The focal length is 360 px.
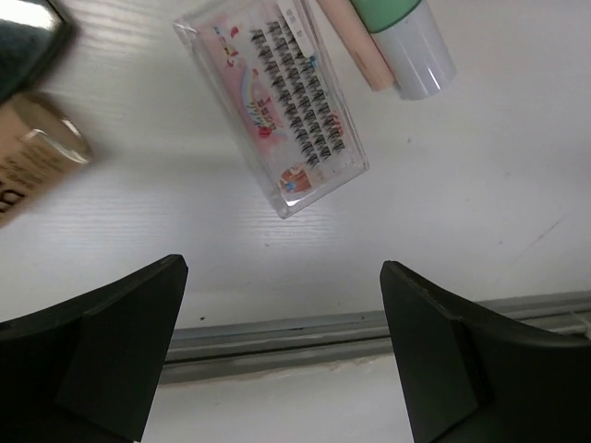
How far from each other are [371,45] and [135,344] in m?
0.18

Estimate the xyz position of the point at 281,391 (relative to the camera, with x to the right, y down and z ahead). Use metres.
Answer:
(-0.011, 0.130, 0.282)

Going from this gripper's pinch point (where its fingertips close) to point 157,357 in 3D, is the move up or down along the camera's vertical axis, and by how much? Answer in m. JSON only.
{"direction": "down", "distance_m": 0.029}

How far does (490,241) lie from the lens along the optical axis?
0.990 ft

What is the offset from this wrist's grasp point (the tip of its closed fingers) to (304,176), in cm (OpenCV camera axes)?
(1.1, -4.6, 7.3)

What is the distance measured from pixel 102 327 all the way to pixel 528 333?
96 millimetres

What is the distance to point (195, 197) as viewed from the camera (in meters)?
0.21

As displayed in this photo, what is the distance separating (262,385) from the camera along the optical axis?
0.894 ft

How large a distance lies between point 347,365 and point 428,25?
0.808ft

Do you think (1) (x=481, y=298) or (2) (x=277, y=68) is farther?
(1) (x=481, y=298)

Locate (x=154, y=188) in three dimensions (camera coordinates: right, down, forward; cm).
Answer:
(-7.7, -2.0, 19.7)

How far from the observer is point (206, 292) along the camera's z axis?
23.3 cm

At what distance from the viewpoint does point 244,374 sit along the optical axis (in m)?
0.26

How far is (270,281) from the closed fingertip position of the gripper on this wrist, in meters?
0.10

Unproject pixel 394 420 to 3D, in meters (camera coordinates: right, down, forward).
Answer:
(0.097, 0.191, 0.351)

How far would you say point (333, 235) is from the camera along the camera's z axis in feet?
0.81

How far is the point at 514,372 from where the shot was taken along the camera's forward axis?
0.06 meters

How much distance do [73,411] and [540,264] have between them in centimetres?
38.1

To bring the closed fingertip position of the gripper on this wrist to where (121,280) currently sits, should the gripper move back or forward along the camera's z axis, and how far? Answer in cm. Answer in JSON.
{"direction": "back", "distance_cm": 3.6}

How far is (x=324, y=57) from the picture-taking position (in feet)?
0.65

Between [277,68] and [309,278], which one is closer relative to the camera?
[277,68]

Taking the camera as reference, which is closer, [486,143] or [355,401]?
[486,143]

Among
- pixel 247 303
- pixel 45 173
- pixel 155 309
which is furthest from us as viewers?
pixel 247 303

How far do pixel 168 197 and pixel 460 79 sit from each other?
19.5cm

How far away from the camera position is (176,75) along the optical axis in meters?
0.18

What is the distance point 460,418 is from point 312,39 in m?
0.18

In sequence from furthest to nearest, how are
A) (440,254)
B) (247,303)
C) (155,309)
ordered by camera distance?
(440,254)
(247,303)
(155,309)
